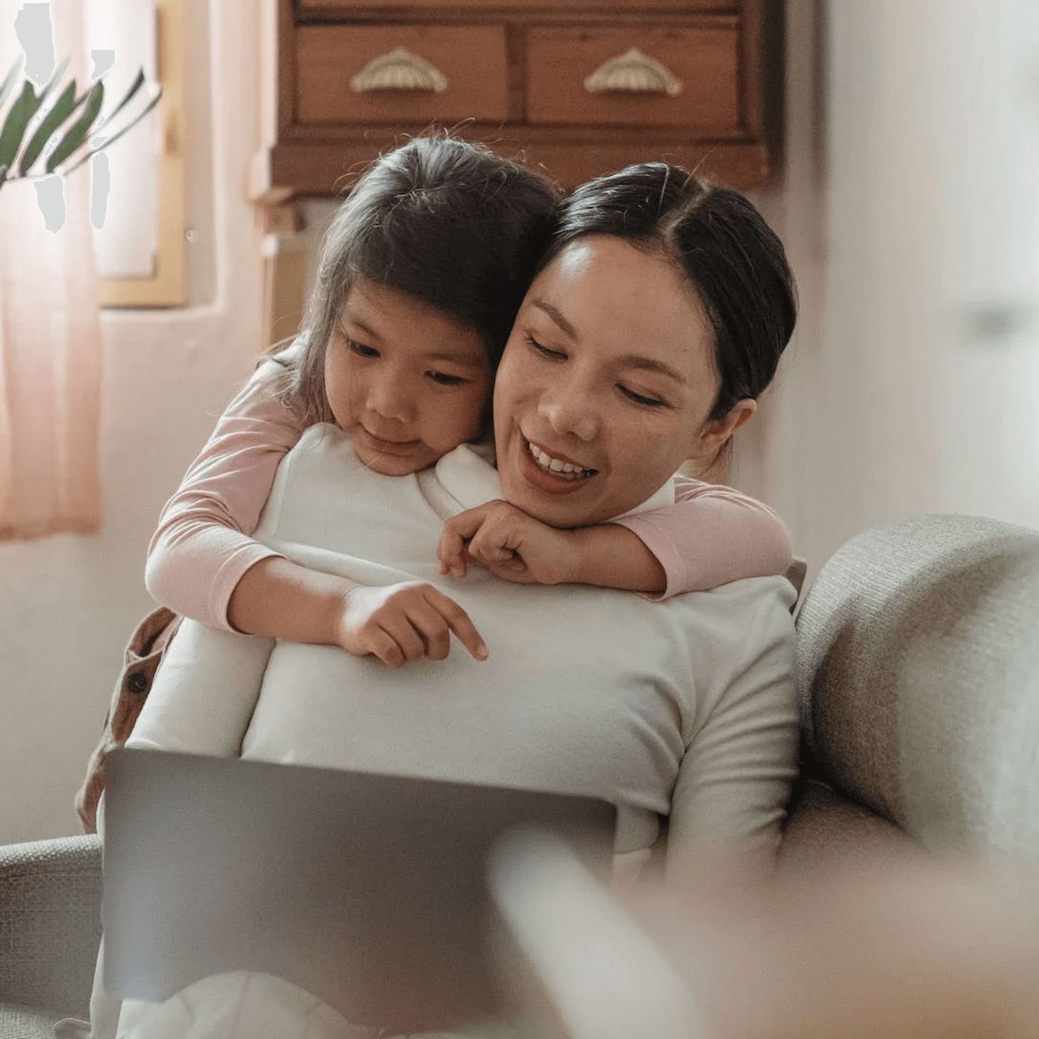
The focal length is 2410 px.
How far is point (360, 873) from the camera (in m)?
1.252
